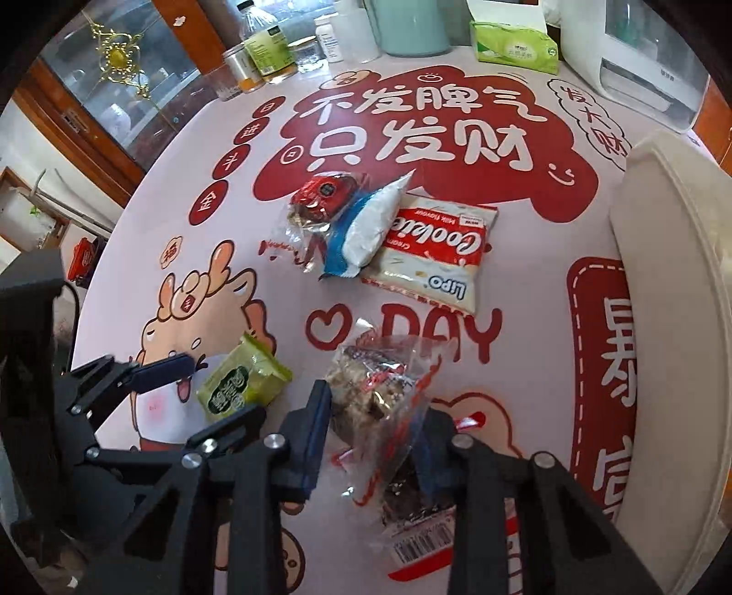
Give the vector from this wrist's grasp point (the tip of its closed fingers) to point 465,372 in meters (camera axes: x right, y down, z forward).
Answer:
(0.051, -0.006, 0.010)

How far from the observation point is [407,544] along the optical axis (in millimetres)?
112

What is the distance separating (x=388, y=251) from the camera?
0.509ft

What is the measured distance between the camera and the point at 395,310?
0.527 ft

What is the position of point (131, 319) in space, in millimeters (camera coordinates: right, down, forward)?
(-258, 4, 227)

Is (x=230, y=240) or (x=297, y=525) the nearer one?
(x=297, y=525)

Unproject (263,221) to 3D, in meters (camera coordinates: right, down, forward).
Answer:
(-0.087, -0.079, 0.215)

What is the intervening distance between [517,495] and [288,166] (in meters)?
0.289

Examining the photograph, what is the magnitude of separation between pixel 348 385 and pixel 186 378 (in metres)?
0.150

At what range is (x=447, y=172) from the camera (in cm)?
18.9

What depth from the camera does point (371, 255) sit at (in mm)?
147

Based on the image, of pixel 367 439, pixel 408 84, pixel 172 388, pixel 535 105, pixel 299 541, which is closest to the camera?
pixel 367 439

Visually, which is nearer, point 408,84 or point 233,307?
point 233,307

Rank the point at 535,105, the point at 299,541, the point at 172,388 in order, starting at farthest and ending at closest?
the point at 535,105 → the point at 172,388 → the point at 299,541

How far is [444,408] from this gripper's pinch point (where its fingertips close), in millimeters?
41

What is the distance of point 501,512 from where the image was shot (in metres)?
0.047

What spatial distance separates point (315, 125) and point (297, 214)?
168 mm

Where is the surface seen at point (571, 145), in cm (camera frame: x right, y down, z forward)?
(19.5, -16.2, 17.5)

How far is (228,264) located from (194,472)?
186 millimetres

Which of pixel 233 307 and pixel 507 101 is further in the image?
pixel 507 101

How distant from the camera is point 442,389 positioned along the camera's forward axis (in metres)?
0.139

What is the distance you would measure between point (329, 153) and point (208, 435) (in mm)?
243

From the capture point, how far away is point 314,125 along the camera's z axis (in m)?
0.257

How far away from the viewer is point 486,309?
0.148 meters

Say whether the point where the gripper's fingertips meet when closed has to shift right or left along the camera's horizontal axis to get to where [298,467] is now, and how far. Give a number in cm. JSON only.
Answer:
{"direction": "left", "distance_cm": 2.0}

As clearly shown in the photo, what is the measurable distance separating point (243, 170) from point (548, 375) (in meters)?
0.330

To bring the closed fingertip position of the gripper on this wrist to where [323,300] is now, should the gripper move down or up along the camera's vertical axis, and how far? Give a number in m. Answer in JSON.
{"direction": "up", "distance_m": 0.045}
